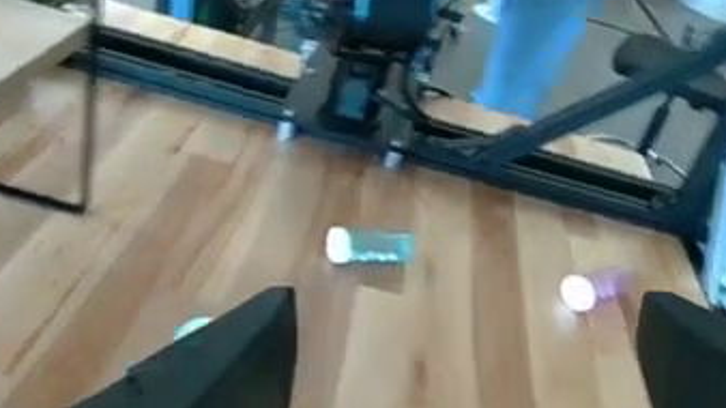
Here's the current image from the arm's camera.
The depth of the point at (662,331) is 9.5 centimeters.
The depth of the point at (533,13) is 59.8 centimeters.
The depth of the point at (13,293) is 44.3 centimeters.
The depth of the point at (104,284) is 46.7 centimeters.
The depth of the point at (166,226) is 52.9 centimeters.
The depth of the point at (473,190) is 68.2 centimeters.
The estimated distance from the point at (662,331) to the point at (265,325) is 5.5 centimeters.
